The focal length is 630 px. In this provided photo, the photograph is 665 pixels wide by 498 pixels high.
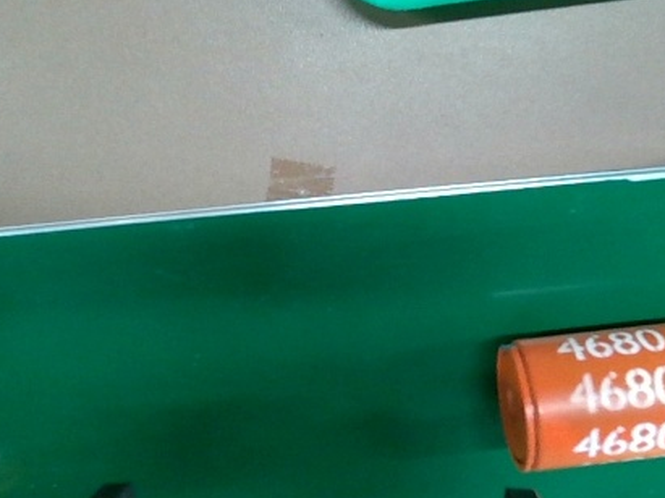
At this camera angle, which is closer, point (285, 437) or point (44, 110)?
point (285, 437)

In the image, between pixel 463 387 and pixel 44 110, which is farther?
pixel 44 110

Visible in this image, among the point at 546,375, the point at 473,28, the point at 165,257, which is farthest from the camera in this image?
the point at 473,28

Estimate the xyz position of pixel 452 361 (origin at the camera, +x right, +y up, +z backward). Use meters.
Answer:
(0.044, -0.042, -0.228)

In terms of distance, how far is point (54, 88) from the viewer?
285mm

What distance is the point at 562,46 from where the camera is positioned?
0.896 ft

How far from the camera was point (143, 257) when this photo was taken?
22.6 cm

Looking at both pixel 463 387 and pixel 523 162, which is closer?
pixel 463 387

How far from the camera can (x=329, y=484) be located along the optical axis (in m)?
0.237

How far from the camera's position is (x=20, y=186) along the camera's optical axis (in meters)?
0.294

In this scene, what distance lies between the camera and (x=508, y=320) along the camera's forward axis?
0.738 ft

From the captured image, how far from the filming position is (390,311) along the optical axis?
0.226 m

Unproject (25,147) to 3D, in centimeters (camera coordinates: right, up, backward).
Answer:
(-13.8, 4.5, -29.1)

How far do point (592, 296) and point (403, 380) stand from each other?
0.249 feet

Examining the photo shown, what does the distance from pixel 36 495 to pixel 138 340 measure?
7.7 cm

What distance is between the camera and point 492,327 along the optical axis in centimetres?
22.5

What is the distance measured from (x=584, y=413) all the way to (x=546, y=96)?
148mm

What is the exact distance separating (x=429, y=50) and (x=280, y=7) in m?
0.067

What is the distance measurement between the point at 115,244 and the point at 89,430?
0.073m

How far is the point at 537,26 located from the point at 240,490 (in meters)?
0.230

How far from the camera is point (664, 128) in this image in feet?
0.911

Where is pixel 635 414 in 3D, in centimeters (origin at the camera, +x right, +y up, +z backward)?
(9.7, -5.3, -19.3)

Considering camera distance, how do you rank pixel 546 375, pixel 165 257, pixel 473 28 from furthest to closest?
pixel 473 28
pixel 165 257
pixel 546 375
